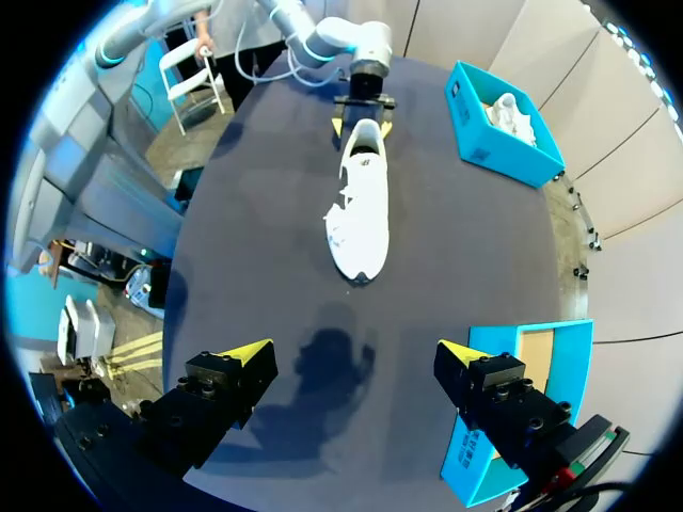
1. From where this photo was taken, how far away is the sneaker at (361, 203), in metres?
around 0.355 metres
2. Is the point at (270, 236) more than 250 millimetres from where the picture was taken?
yes
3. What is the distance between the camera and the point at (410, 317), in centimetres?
around 39.3 centimetres
